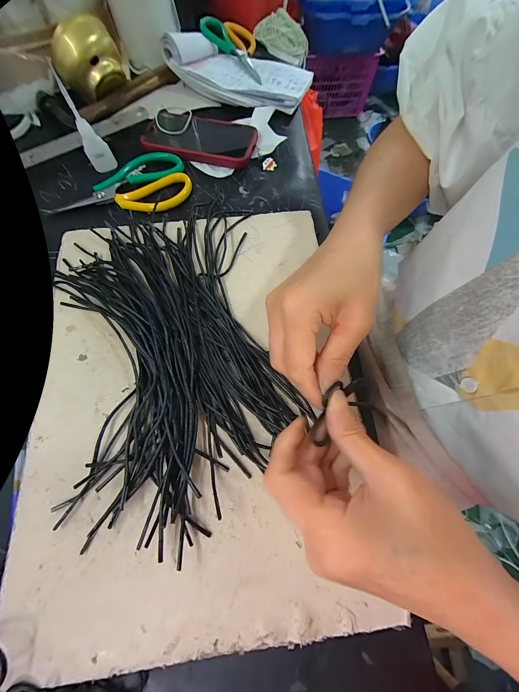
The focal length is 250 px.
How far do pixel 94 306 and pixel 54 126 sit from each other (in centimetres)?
36.3

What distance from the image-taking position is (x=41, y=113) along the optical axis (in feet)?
1.273

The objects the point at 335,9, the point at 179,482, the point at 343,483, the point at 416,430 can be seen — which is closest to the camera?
the point at 343,483

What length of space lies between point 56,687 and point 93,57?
67.9cm

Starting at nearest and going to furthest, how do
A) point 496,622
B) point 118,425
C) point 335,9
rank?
point 496,622 < point 118,425 < point 335,9

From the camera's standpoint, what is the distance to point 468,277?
19.6 centimetres

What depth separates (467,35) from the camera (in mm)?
181

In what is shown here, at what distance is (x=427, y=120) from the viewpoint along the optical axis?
0.205 metres

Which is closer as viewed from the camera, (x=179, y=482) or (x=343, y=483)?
(x=343, y=483)

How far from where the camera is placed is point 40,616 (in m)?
0.180

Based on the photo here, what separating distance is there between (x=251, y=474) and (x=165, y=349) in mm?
136

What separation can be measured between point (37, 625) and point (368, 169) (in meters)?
0.435

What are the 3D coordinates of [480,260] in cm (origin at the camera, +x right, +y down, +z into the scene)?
(16.8, -6.5, 18.7)

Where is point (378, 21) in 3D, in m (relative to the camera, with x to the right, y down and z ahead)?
(0.627, -1.710, 1.301)

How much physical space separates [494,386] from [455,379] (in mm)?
30

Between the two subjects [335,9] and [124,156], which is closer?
[124,156]

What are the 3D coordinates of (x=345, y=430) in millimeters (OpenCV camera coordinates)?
(53, 51, 151)

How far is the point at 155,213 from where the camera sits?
33.8 cm

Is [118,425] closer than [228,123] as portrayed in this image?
Yes

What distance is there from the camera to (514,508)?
7.71 inches

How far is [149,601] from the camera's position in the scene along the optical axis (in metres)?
0.181

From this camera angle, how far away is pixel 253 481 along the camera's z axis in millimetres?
207

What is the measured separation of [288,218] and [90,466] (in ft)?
1.066
